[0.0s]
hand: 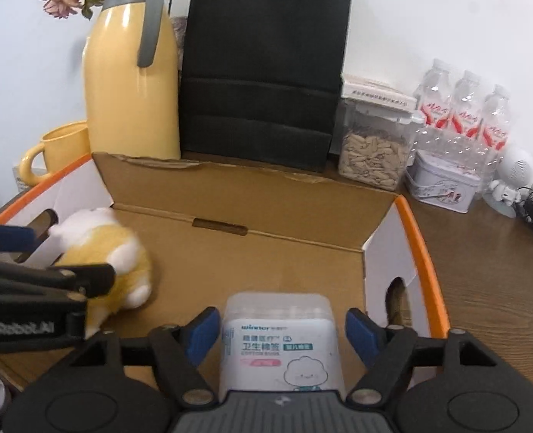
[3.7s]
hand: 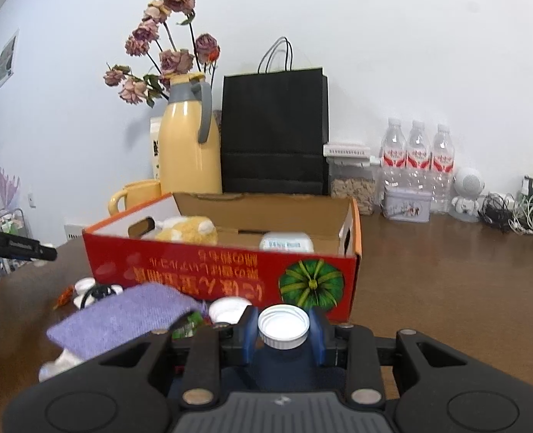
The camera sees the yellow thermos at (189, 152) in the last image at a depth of 557 mm.
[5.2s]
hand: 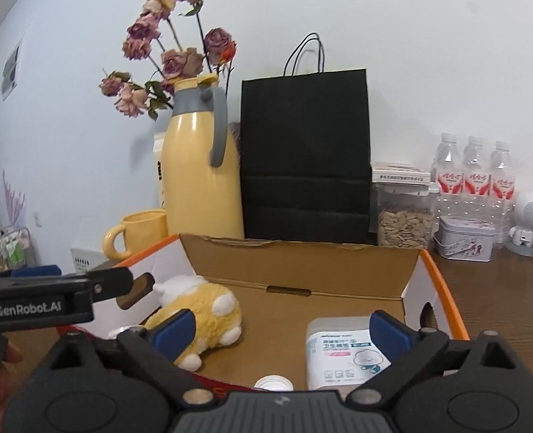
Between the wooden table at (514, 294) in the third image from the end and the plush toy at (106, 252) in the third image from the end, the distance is 395 mm.
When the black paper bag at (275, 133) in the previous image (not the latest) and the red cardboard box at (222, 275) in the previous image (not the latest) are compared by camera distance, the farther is the black paper bag.
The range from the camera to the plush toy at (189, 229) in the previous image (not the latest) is 359 mm.
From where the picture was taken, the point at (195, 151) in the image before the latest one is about 559 mm away.
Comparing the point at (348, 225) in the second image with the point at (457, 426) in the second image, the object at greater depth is the point at (348, 225) in the second image.
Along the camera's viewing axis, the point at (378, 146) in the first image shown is 373 mm out.
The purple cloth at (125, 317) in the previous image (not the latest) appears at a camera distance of 192 mm.
